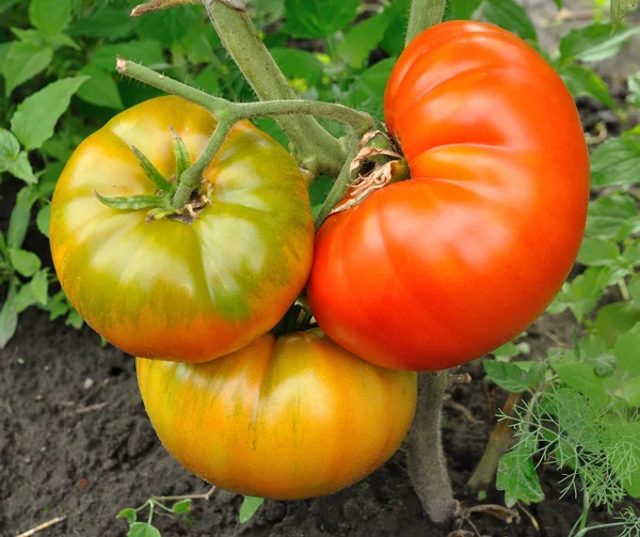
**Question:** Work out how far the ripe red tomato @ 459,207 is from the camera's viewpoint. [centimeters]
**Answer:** 36.0

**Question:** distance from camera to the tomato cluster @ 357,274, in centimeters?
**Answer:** 37.0

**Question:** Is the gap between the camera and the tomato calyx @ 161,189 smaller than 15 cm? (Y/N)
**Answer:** N

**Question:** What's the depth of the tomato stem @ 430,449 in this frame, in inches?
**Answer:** 18.2

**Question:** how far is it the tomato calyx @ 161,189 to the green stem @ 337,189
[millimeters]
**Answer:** 61

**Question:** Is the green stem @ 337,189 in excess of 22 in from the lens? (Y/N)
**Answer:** N

